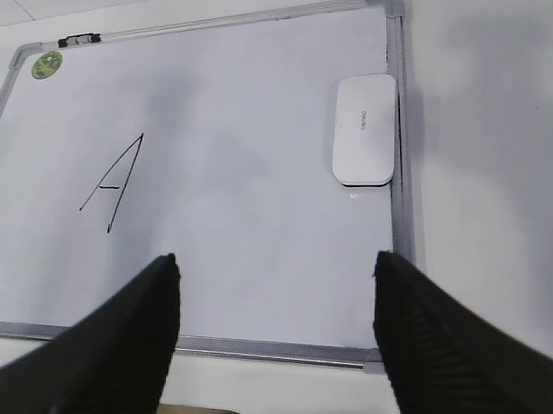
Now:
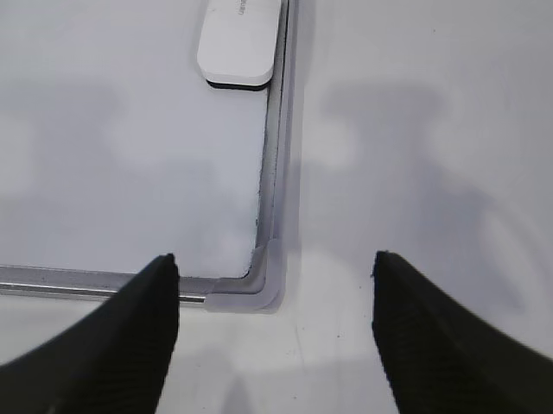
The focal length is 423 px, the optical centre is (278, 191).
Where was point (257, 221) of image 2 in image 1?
hidden
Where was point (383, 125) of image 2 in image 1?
[495, 207]
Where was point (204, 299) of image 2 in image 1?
[363, 366]
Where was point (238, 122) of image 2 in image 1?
[369, 215]
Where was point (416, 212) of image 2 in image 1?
[532, 287]
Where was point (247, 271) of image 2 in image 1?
hidden
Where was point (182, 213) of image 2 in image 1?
[336, 295]
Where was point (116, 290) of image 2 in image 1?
[298, 357]
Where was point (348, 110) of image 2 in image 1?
[462, 195]
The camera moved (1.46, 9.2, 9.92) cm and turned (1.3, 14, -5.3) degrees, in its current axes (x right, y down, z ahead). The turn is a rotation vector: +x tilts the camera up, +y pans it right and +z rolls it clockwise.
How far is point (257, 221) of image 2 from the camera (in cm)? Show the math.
Same point in image 1: hidden, so can't triangulate
Estimated depth ~ 29.6 cm
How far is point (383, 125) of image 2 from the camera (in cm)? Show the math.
Same point in image 1: (495, 207)
Lens distortion: small
With the camera's turn undone = (495, 207) rotated by (-1.3, -14, 5.3) degrees = (375, 229)
Shift in y = 229 - 125 = 104 px
Pixels from centre = 229 - 191 = 38 px
Depth = (focal length * move down - pixels from centre * move ahead) / shift = (423 * 9.2 - 38 * 9.92) / 104 = (3891.6 - 376.96) / 104 = 3514.64 / 104 = 33.8 cm
